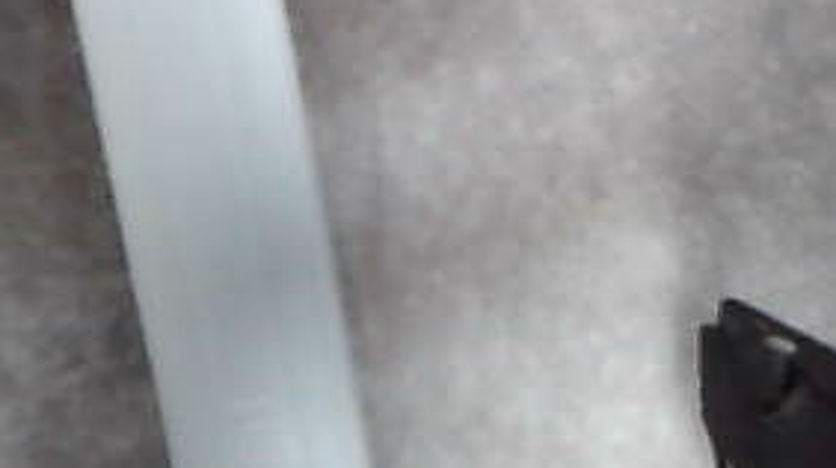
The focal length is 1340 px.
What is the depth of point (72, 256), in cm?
13.5
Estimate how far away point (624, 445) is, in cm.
13.6
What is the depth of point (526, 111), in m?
0.136
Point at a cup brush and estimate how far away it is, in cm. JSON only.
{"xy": [176, 108], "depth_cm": 11.7}
